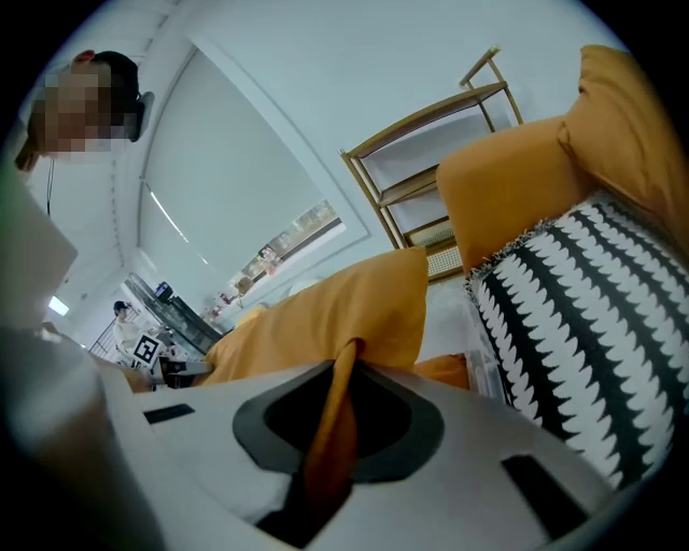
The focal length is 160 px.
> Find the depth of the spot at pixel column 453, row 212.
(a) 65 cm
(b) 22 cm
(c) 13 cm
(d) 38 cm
b
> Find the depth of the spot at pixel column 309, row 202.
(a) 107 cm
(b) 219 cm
a
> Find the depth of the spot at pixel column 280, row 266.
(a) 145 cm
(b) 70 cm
a
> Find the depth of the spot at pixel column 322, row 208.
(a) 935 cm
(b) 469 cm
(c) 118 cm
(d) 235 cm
c
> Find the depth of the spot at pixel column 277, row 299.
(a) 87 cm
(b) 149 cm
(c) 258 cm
b
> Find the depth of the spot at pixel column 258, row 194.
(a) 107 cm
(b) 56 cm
a
